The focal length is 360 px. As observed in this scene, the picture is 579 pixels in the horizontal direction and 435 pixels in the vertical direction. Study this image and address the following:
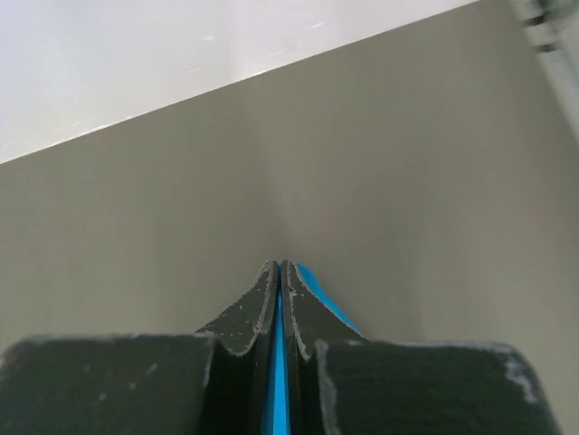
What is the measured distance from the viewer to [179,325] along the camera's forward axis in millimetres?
312

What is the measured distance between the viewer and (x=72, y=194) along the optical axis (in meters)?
0.349

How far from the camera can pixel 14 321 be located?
13.20 inches

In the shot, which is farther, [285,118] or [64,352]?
[285,118]

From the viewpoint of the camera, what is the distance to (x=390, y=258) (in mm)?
297

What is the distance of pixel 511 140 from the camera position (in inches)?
11.81

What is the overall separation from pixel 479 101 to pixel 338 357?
1.123ft

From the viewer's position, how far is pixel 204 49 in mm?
299

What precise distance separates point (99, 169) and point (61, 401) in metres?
0.367

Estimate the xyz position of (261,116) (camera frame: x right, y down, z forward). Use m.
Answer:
(-0.027, -0.098, 0.335)

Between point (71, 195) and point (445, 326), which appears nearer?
point (445, 326)

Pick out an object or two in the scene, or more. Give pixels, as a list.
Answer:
- thin blue strip (276, 381)

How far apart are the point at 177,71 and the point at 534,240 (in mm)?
334

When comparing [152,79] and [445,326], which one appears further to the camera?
[152,79]

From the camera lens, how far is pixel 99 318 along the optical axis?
323 millimetres

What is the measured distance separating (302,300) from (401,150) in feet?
0.806

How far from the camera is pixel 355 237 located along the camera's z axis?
303 mm

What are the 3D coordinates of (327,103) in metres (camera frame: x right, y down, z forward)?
(0.036, -0.108, 0.328)
